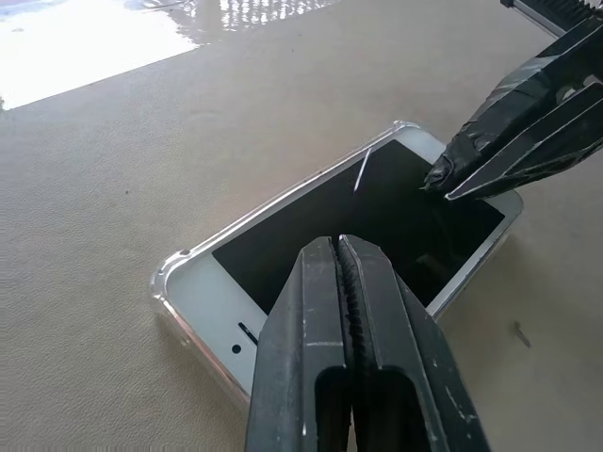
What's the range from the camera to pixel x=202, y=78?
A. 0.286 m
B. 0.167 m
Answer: B
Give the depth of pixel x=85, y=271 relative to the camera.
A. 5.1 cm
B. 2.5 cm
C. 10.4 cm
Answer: C
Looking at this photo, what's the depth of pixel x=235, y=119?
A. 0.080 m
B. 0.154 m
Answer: B
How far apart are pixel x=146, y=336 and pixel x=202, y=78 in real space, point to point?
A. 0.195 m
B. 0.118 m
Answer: B
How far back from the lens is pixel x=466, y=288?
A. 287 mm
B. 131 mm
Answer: B
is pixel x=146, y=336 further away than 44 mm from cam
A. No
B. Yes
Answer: B
